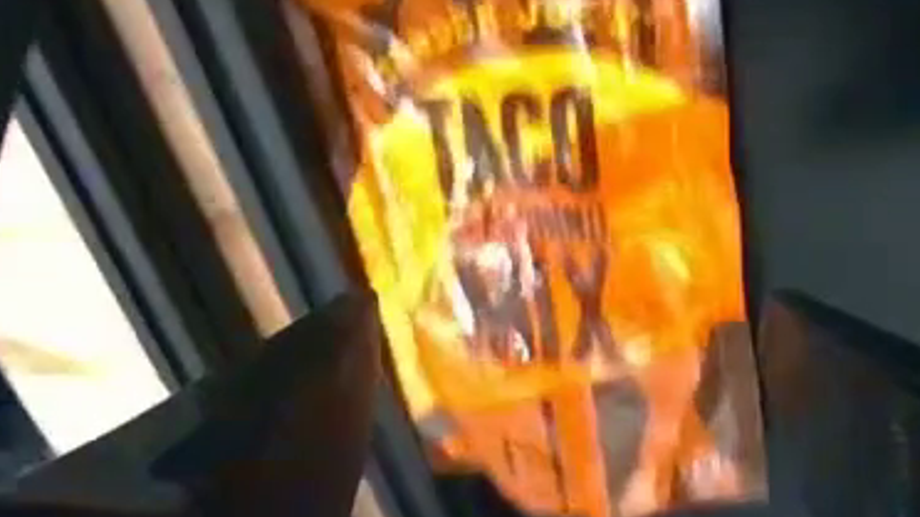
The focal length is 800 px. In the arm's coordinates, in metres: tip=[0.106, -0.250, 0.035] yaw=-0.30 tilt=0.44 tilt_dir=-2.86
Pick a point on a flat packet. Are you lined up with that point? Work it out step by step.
Flat packet: pixel (530, 211)
Spot straight below the gripper: (648, 155)
Error right in the picture ≈ -0.022 m
Error up in the picture ≈ -0.015 m
Picture right, in the arm's axes = (cos(yaw), sin(yaw)) = (cos(-0.30), sin(-0.30)) = (0.955, -0.296)
Picture up, in the arm's axes = (-sin(yaw), cos(yaw)) = (0.296, 0.955)
Move = error right × picture right + error up × picture up = -0.022 × (0.955, -0.296) + (-0.015) × (0.296, 0.955) = (-0.025, -0.008) m
Goal = tip + move = (0.106, -0.250) + (-0.025, -0.008) = (0.081, -0.258) m
Length of the move = √((-0.025)² + (-0.008)²) = 0.026 m
Lined up (within 0.02 m)? 0.026 ≥ 0.02, so no
